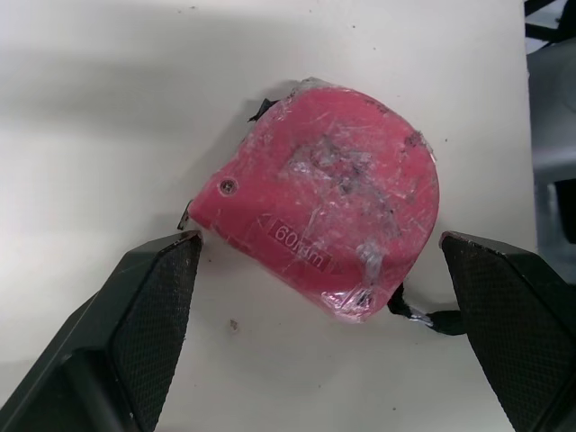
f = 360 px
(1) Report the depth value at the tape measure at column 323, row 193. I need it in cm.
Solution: 8.6 cm
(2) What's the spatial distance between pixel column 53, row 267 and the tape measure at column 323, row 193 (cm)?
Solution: 7.3 cm
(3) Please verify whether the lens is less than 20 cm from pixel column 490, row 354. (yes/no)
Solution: Yes
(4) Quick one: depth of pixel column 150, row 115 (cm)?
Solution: 10.1 cm
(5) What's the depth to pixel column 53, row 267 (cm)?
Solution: 9.2 cm
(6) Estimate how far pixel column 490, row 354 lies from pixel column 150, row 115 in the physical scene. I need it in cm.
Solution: 10.6 cm
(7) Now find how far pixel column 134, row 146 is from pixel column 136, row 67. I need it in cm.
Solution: 2.4 cm
